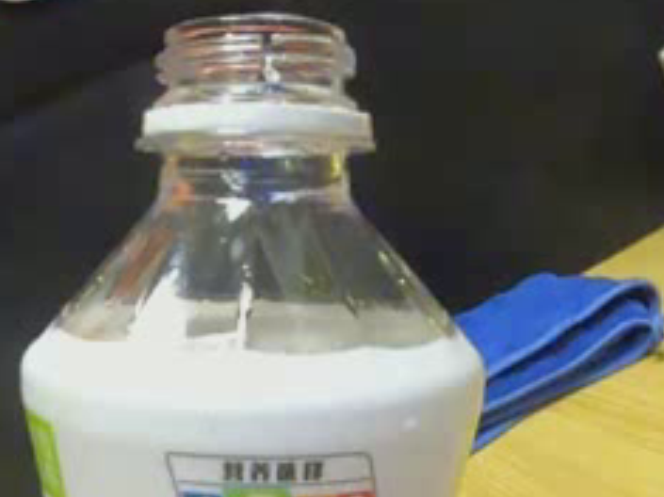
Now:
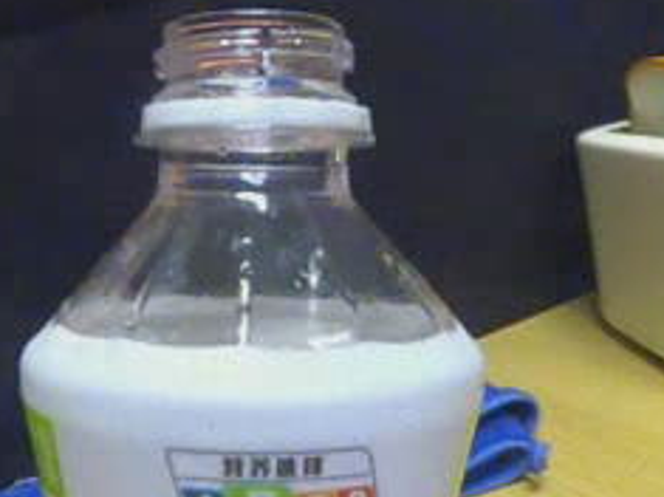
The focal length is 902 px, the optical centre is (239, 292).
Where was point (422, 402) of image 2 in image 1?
moved
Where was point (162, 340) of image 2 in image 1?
moved
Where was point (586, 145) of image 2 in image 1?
out of view
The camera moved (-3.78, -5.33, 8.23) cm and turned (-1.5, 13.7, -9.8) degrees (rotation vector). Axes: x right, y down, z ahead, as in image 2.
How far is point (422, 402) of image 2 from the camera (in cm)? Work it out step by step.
Same point in image 1: it moved, so can't triangulate
Depth by eye: about 9.7 cm
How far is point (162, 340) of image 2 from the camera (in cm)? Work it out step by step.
Same point in image 1: it moved, so can't triangulate
Depth by eye: about 9.7 cm
